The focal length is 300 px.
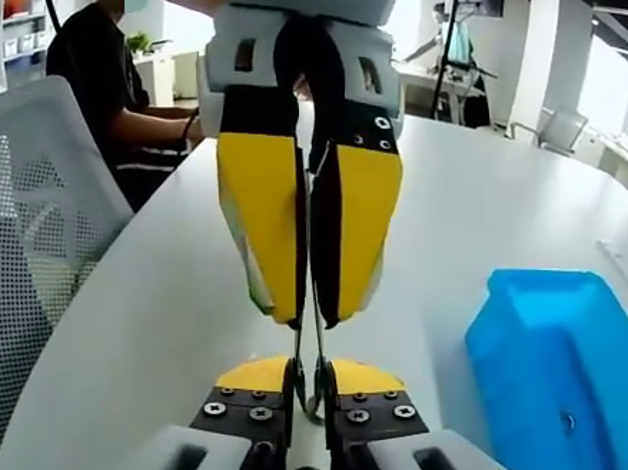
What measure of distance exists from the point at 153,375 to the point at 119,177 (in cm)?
72.3

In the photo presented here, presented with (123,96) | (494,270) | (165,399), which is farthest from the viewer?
(123,96)

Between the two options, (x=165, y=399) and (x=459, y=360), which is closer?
(x=165, y=399)

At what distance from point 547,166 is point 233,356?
2.327 ft

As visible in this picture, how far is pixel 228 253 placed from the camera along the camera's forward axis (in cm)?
22.1

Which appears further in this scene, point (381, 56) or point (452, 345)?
point (452, 345)

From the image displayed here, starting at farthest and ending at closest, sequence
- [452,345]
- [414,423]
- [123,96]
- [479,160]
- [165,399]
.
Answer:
[123,96] > [479,160] > [452,345] > [165,399] > [414,423]

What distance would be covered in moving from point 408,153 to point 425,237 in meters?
0.213

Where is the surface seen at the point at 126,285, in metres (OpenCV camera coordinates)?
(-0.131, 0.036, 0.181)

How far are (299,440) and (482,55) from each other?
4.691 metres

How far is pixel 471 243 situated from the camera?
25.9 cm

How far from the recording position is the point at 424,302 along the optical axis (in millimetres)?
198

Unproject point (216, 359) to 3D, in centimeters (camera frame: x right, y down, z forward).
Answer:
(-5.3, 6.9, 15.0)

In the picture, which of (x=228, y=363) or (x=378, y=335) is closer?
(x=228, y=363)

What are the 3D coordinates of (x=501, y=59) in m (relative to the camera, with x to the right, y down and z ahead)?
(2.688, -2.476, 3.165)

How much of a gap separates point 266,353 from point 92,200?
200 millimetres

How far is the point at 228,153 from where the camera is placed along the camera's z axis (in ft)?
0.244

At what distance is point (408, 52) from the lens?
3433mm

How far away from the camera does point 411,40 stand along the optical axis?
337.5 centimetres

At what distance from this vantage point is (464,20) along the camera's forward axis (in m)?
1.303

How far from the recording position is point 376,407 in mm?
77

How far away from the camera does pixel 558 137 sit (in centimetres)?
171.5

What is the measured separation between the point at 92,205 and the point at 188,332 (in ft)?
0.506
